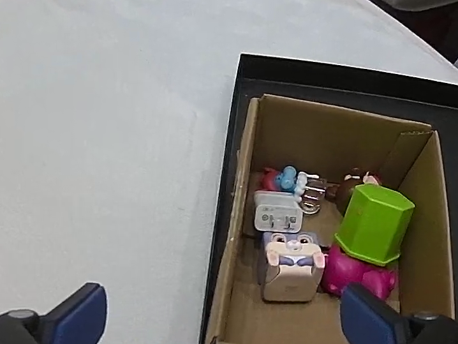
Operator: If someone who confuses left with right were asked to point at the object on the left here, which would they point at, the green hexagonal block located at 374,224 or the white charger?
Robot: The green hexagonal block
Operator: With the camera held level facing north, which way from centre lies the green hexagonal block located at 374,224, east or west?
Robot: East
